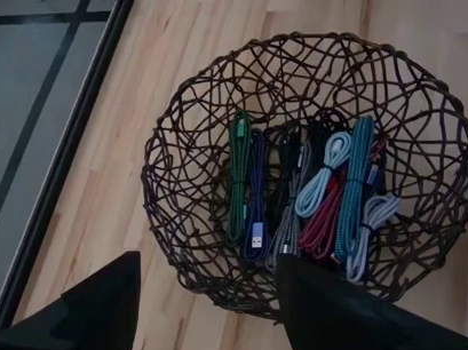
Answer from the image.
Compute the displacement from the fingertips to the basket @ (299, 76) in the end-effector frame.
14.3cm right, 5.4cm up, 42.0cm forward
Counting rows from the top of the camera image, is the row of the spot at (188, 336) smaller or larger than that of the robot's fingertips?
larger
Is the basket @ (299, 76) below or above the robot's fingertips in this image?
above
